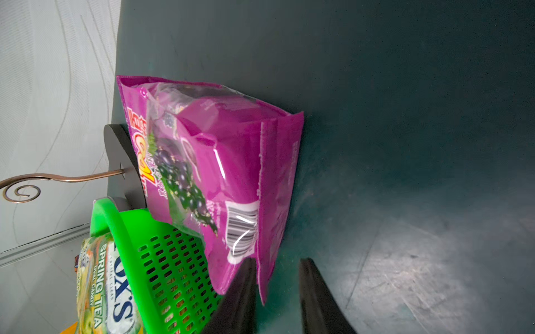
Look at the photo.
does the gripper need to shift left to line up with the purple bag at <225, 162>
(yes/no)
=> Yes
What advance is still needed to bring the fingertips level with the purple bag at <225, 162>, in cm?
=> 2.7
What's the image-vertical offset of the purple bag at <225, 162> from the gripper's line in the wrist camera, in cm? Positive means down.
=> -4.3
